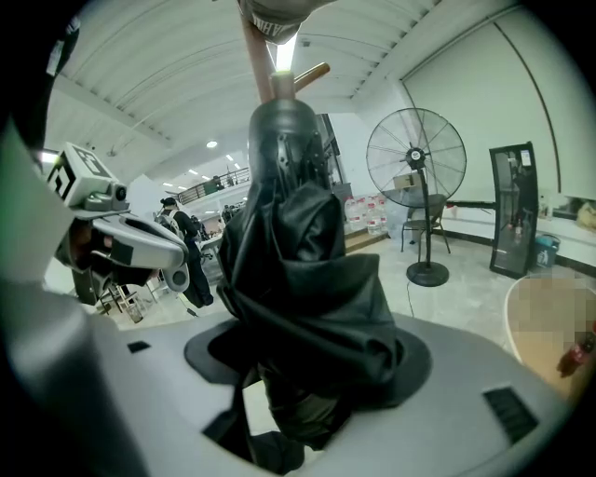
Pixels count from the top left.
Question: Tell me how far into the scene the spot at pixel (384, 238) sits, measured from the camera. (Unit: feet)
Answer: 7.2 ft

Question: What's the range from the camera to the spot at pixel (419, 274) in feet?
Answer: 3.5 ft

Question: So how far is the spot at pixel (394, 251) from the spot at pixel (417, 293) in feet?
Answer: 3.0 ft

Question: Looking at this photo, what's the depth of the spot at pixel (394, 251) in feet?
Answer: 5.7 ft

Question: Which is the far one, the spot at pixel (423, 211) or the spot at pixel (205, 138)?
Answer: the spot at pixel (205, 138)

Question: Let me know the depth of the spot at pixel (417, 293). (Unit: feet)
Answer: 3.0 ft

